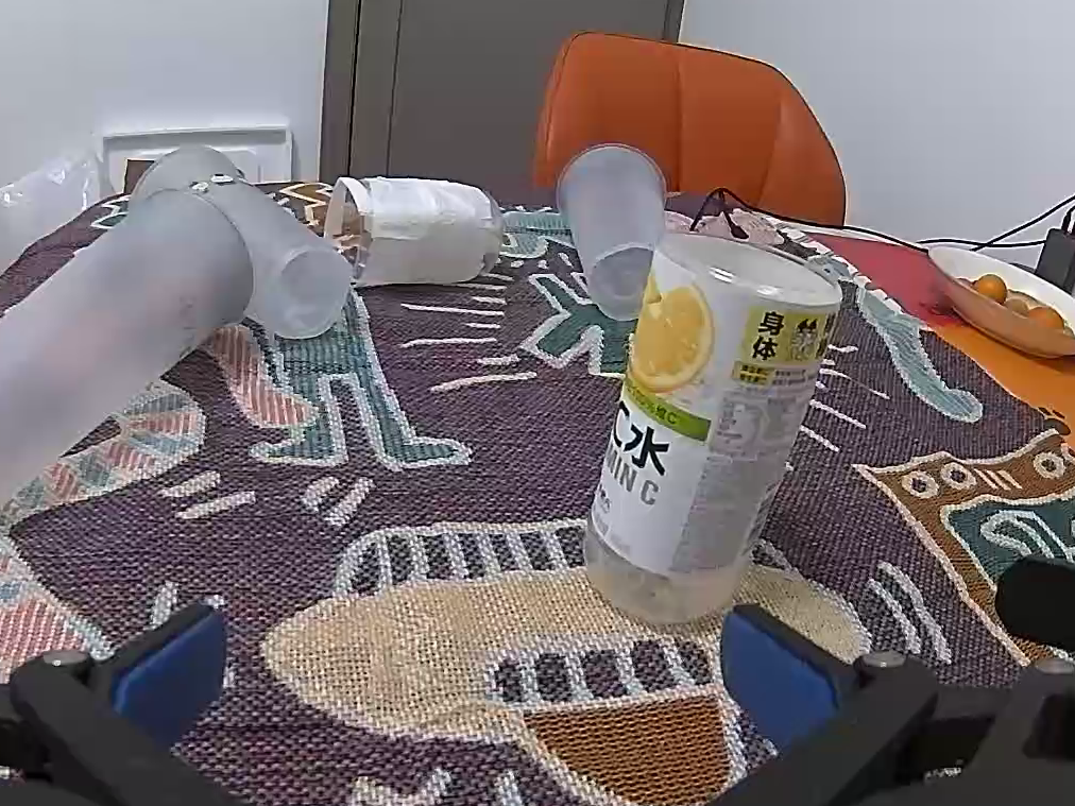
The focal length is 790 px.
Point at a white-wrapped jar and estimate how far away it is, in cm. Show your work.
Position in the image: (423, 232)
Opposite edges: (413, 178), (413, 285)
Apparent size = 285 - 178 = 107 px
Actual size ≈ 6.7 cm
Depth = focal length × actual size / apparent size = 790 × 6.7 / 107 = 49.5 cm
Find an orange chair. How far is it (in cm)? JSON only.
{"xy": [688, 125], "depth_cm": 99.7}
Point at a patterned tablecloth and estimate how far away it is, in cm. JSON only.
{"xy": [380, 460], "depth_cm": 34.0}
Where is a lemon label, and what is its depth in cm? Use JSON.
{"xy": [704, 439], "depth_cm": 23.0}
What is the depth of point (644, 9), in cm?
174.1
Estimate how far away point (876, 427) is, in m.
0.412
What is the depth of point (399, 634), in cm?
25.7
